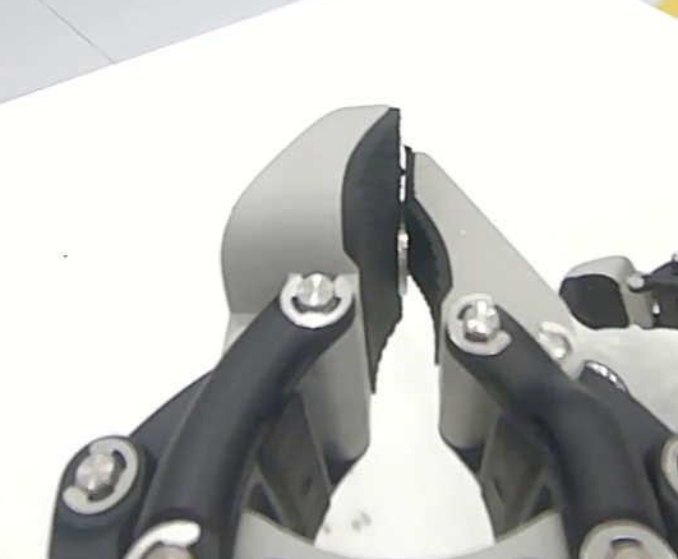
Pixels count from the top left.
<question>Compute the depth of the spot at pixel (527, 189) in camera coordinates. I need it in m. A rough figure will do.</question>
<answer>0.47</answer>
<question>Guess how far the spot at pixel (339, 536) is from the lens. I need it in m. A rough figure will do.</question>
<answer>0.31</answer>
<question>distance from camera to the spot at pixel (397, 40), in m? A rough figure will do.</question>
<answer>0.57</answer>
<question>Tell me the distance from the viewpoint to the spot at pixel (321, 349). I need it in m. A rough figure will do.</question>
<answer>0.09</answer>
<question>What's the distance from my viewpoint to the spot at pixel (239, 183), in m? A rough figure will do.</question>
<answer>0.45</answer>
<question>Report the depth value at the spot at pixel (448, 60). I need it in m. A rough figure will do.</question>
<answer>0.56</answer>
